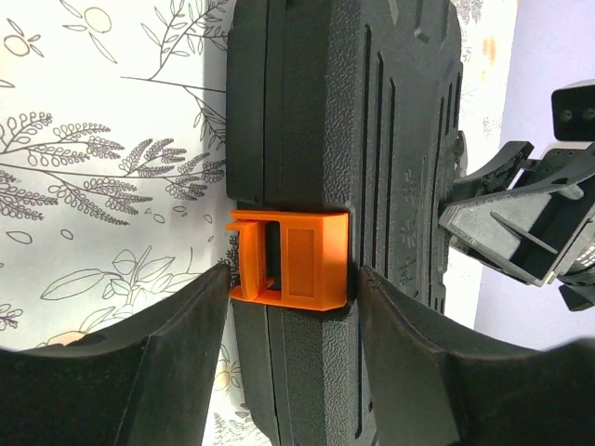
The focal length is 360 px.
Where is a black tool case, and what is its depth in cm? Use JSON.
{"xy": [344, 87], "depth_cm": 12.3}
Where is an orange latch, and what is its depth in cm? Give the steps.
Position in the image: (312, 237)
Edge pixels: (239, 259), (347, 262)
Size in the image = sqrt((347 - 239)^2 + (262 - 259)^2) = 108 px
Actual size: about 4.2 cm
Depth = focal length * actual size / size in the image = 360 * 4.2 / 108 = 14.0 cm
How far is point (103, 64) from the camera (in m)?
0.12
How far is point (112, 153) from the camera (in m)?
0.13
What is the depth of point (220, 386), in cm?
18.8
